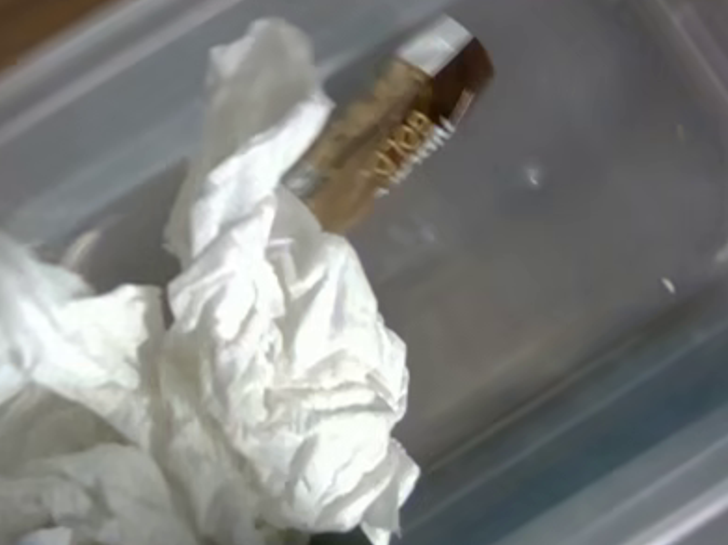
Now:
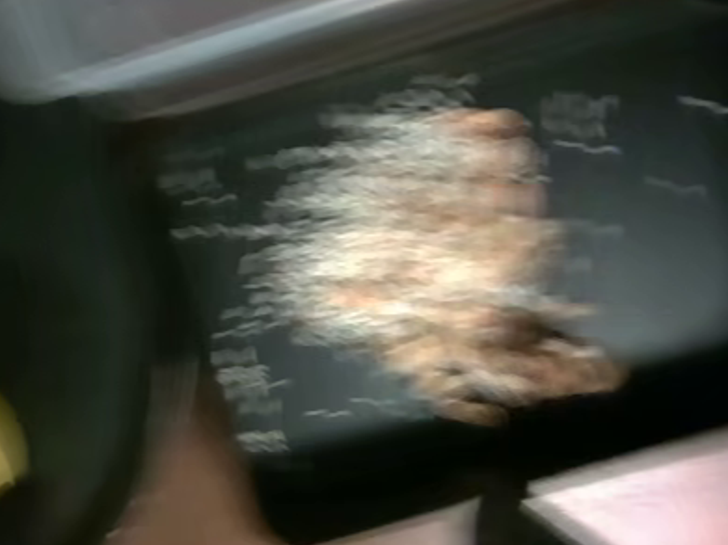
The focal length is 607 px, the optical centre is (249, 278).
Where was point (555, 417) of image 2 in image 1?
out of view
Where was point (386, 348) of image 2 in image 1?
out of view
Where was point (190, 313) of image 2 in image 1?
out of view
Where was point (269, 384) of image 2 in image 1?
out of view
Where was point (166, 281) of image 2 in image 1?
out of view
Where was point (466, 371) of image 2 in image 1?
out of view
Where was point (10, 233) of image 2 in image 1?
out of view
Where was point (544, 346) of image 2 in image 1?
out of view
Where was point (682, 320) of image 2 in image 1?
out of view
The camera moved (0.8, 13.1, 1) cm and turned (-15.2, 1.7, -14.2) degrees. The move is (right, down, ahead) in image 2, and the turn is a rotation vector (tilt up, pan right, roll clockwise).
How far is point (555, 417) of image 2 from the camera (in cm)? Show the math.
Match in image 1: out of view, so can't triangulate
Estimated depth ≈ 28.8 cm
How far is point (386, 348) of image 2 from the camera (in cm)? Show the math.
Match in image 1: out of view, so can't triangulate
Estimated depth ≈ 27.9 cm
